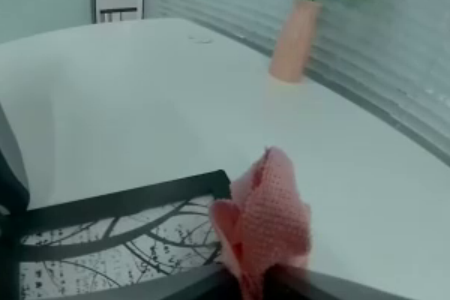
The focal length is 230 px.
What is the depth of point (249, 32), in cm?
47.4
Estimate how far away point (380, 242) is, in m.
0.16
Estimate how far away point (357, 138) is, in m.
0.27
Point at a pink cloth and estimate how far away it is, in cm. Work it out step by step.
Position in the image: (261, 228)
Endpoints: (221, 256), (309, 236)
Apparent size = √((309 - 221)² + (256 - 236)²) = 90 px
Actual size ≈ 4.3 cm
Depth = focal length × actual size / apparent size = 230 × 4.3 / 90 = 11.0 cm
